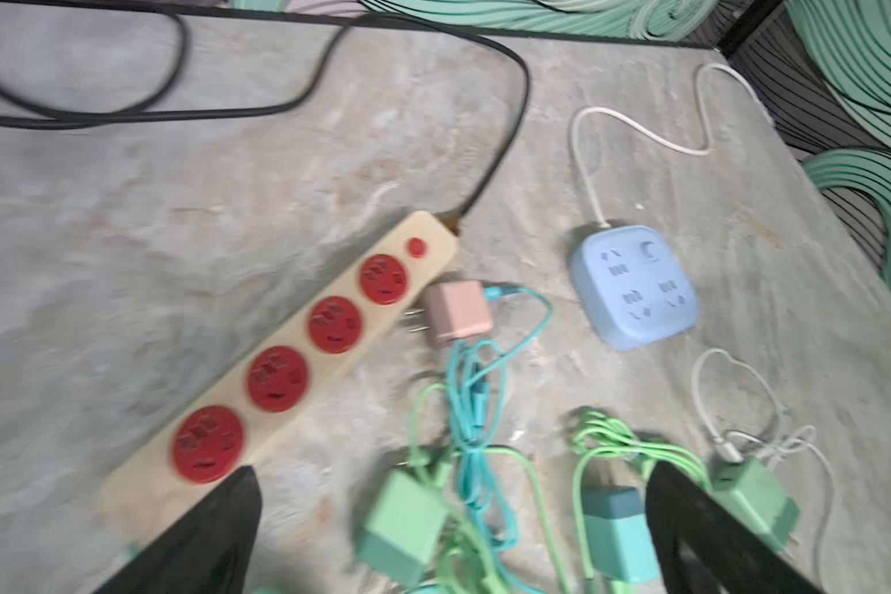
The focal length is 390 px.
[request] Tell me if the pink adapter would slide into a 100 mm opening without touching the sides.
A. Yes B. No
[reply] A.
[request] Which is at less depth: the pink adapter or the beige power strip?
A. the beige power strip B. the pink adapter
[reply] A.
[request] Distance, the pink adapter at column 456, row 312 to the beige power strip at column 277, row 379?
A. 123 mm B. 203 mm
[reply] A.
